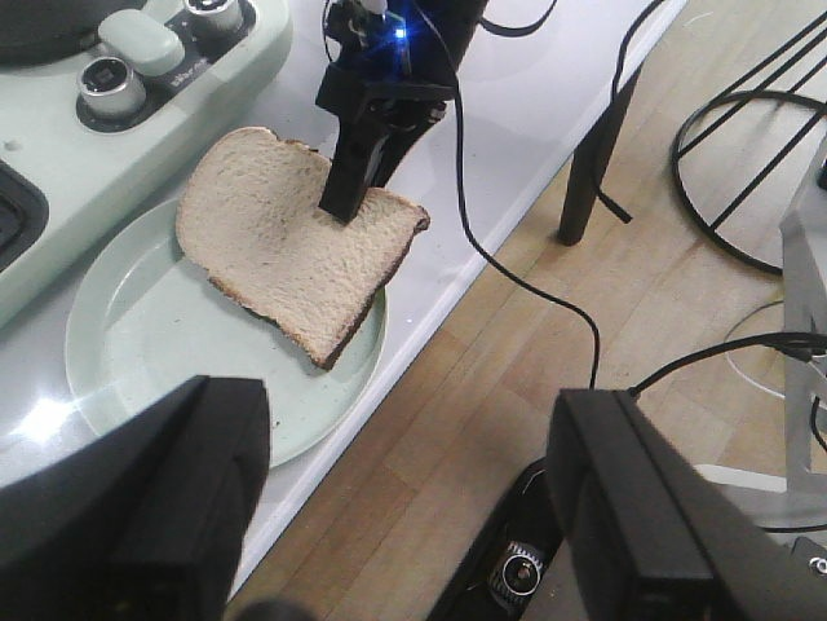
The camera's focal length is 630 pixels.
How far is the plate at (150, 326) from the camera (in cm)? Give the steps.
True size ~ 17.5 cm
Edges: (77, 291), (348, 411)
Size in the image = sqrt((348 - 77)**2 + (411 - 291)**2) = 296 px
Depth = focal length * true size / size in the image = 630 * 17.5 / 296 = 37.2 cm
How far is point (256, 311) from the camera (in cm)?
37.0
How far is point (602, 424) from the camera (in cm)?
10.0
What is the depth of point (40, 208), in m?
0.356
